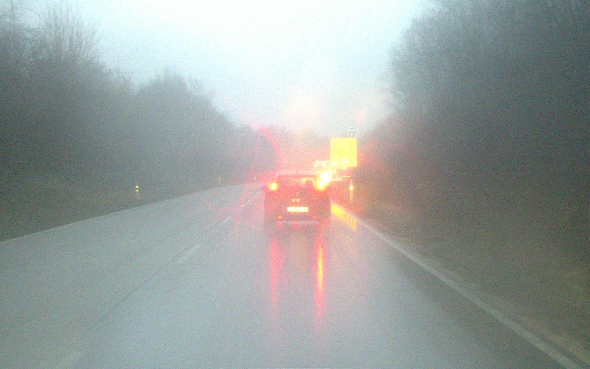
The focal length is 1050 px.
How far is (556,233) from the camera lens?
28008mm

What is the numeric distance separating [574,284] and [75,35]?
147 ft

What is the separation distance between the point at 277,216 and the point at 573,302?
13612 millimetres

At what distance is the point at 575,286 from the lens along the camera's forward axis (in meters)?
13.8

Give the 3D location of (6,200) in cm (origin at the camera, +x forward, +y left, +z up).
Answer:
(3356, 914, -64)

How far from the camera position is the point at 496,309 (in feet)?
37.1

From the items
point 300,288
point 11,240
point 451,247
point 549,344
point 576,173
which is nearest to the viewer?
point 549,344

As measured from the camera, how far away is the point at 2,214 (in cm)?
2984

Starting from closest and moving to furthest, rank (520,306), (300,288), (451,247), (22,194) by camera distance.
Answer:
(520,306), (451,247), (300,288), (22,194)

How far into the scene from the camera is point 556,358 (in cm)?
868

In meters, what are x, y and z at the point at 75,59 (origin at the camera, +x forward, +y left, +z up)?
(55.32, 11.44, 6.34)

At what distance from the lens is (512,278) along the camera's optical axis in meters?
14.4

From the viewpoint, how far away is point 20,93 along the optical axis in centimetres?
4100

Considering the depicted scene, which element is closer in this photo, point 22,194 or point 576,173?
point 576,173

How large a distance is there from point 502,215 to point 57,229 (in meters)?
15.6

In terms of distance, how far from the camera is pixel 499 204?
3423 cm

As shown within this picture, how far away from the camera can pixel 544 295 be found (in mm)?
12496

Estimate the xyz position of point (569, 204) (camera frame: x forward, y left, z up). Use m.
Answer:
(30.01, -7.87, -0.67)

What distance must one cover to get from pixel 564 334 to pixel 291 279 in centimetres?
1576

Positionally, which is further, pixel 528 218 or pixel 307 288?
pixel 528 218

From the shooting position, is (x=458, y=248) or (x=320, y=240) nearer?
(x=458, y=248)

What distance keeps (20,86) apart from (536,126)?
20.7 m

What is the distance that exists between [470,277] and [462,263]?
2.17m
